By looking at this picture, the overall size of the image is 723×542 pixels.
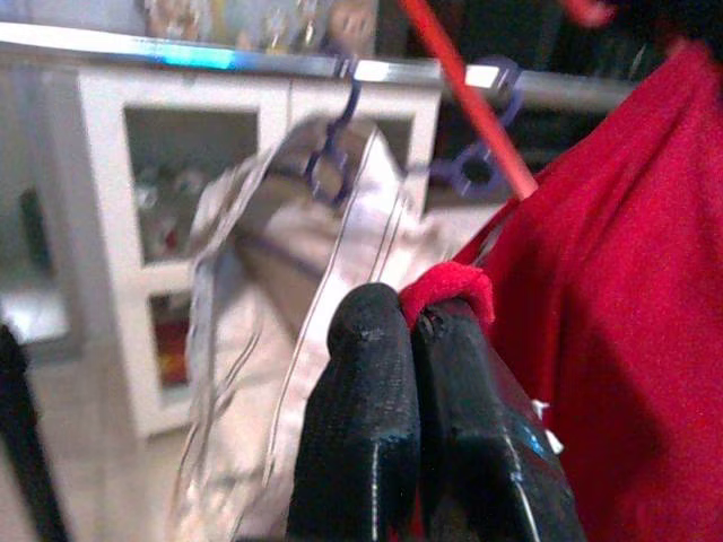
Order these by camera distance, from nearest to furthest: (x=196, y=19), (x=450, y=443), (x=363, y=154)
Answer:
1. (x=450, y=443)
2. (x=363, y=154)
3. (x=196, y=19)

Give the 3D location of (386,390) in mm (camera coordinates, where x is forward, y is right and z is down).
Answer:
(62, 3, 16)

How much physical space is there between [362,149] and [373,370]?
0.25 m

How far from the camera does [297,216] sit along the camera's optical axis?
0.36m

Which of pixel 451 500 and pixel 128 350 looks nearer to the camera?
pixel 451 500

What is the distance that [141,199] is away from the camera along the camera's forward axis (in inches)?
34.89

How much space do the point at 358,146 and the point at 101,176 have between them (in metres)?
0.68

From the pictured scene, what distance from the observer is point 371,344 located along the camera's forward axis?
0.07 meters

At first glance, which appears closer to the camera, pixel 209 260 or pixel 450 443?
pixel 450 443

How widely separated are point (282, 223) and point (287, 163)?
0.156 ft

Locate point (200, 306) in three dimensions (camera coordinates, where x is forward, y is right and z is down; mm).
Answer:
(389, -139, 31)

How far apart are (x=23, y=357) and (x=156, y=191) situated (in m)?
0.71

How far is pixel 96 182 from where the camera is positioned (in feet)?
2.62

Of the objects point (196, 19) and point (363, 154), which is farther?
point (196, 19)

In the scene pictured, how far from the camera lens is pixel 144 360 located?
966 millimetres

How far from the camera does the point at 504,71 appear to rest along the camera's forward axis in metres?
0.35

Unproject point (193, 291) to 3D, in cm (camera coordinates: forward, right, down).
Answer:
(38.7, -14.5, 1.9)

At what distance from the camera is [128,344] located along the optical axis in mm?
938

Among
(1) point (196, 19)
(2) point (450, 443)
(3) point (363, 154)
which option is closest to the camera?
(2) point (450, 443)

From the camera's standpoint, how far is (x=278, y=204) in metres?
0.37

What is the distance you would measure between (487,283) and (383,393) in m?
0.04

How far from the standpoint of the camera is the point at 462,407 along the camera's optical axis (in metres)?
0.06

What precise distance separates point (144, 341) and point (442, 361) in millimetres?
1009
